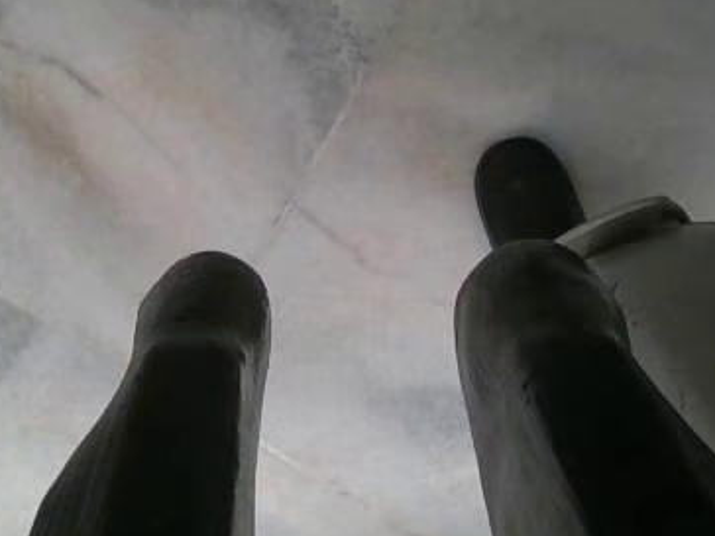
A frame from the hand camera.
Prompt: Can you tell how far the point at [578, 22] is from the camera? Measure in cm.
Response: 58.0 cm.

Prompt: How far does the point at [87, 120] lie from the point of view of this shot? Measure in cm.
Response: It's roughly 61.3 cm from the lens.

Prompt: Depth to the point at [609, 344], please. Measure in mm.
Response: The camera is 78 mm from the point at [609, 344].

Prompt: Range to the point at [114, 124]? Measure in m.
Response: Approximately 0.612 m.

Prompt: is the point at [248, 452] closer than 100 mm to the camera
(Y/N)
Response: Y

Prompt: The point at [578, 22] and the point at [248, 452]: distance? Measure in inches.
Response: Looks like 22.3 in.

